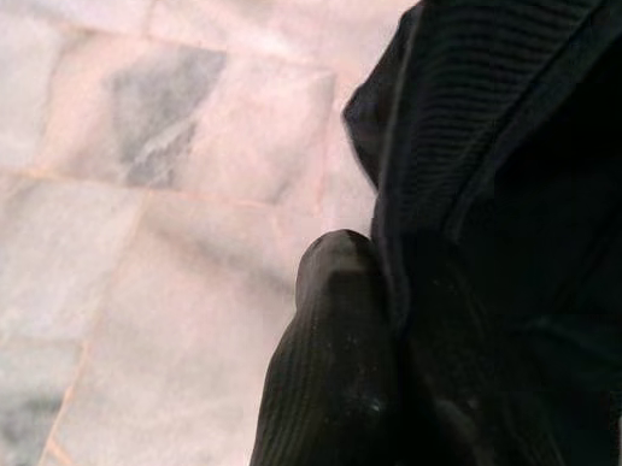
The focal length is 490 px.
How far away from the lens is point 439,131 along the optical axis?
0.214 feet

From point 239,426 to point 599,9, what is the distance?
0.637 metres

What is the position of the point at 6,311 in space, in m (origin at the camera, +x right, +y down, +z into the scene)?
(-0.378, 0.097, 0.631)

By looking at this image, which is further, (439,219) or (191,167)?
(191,167)

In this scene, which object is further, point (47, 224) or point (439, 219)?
point (47, 224)

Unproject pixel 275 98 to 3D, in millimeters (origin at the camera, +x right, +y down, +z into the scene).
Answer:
(-52, -202, 723)

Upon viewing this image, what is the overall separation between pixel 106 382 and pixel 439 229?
24.92 inches

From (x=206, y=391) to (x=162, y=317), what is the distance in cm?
11.1

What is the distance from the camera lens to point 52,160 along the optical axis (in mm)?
675

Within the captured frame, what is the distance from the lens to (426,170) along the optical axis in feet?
0.226

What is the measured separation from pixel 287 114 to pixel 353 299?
68.2cm

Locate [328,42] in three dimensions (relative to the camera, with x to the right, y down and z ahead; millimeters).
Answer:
(28, -299, 748)

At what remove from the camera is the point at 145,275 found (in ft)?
2.137

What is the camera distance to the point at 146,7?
738 mm

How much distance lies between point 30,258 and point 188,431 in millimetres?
300

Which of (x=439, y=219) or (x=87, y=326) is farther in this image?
(x=87, y=326)

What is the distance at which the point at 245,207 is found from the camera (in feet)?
2.236

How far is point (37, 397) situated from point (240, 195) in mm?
349

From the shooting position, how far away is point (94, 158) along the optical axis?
2.234ft

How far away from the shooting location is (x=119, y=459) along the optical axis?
60.4cm

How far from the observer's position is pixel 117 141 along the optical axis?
68.9 cm
